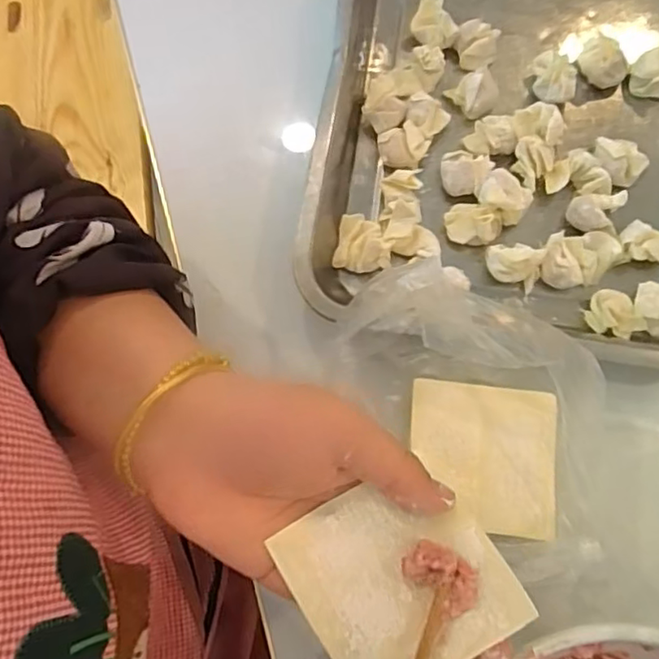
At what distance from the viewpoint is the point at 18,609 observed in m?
0.21

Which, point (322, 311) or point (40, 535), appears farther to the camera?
point (322, 311)

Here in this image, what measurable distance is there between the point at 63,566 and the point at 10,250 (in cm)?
13.9

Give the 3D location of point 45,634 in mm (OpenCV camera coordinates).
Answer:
(-98, 106, 218)

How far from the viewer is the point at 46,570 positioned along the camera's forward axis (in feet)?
0.73

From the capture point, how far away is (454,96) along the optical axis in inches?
16.03

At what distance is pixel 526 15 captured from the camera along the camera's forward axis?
442 millimetres

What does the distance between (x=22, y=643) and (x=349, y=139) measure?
335 millimetres

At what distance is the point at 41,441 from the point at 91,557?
0.05m

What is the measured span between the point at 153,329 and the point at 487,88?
277 millimetres

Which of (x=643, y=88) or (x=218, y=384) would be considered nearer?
(x=218, y=384)

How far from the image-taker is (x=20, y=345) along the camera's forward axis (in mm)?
277

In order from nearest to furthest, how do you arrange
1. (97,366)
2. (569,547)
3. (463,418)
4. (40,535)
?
(40,535) < (97,366) < (569,547) < (463,418)

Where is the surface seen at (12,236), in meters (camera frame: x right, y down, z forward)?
(-0.144, -0.043, 0.279)

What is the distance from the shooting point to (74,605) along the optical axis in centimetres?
23.3

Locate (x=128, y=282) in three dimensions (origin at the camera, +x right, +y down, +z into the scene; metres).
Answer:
(-0.094, -0.023, 0.287)

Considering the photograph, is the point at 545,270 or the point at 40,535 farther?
the point at 545,270

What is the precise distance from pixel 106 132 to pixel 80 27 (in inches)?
6.27

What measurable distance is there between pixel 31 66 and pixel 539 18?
61.3 cm

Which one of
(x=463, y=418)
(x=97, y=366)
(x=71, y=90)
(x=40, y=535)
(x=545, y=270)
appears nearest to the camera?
(x=40, y=535)

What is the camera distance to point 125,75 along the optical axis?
0.74 metres

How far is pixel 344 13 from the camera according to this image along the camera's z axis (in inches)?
15.61

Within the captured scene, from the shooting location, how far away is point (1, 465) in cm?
21.4
